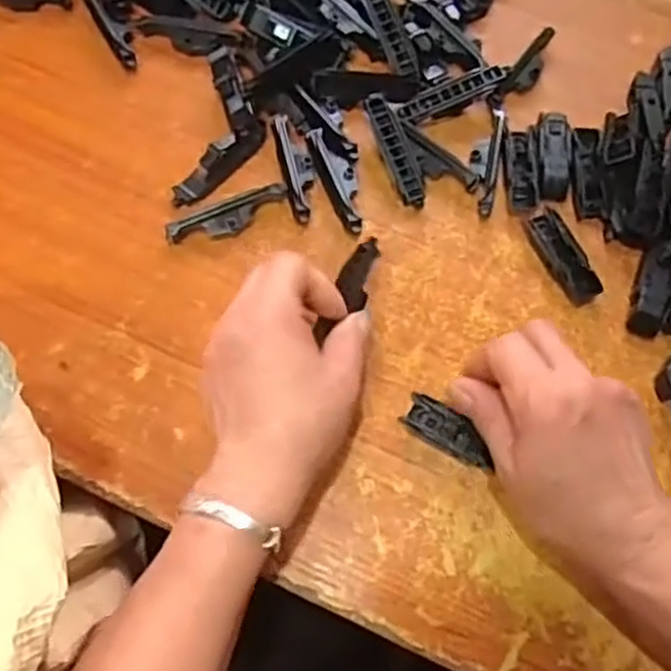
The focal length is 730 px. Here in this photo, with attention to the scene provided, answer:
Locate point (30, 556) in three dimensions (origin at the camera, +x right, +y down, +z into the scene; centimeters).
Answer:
(-11.6, 8.4, 28.0)

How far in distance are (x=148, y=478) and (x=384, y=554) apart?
5.47 inches

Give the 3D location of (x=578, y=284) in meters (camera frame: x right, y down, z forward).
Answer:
(0.152, -0.032, 0.450)

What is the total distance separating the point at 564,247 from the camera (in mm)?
455

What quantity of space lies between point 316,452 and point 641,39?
0.41 m

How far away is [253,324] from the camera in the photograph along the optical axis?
35.1 centimetres

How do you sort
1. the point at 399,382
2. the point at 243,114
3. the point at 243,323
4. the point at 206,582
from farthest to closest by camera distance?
the point at 243,114 > the point at 399,382 > the point at 243,323 > the point at 206,582

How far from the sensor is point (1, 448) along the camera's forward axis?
0.31 meters

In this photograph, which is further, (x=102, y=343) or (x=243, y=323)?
(x=102, y=343)

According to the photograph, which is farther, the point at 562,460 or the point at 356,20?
the point at 356,20

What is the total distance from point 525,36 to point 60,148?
1.113 ft

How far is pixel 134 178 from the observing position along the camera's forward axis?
484 mm

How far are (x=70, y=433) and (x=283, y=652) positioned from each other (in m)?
0.20

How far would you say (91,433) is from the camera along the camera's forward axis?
426 mm

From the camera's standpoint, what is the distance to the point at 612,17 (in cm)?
54.1

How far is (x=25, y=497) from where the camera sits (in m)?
0.30

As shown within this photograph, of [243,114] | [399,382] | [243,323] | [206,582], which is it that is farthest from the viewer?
[243,114]

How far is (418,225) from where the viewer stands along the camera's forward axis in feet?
1.56

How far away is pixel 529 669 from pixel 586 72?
0.40m

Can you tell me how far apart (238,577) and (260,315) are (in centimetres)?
12.1

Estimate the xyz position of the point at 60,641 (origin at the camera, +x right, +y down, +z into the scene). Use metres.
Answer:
(-0.124, 0.138, 0.335)

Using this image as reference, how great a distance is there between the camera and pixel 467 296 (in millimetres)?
456
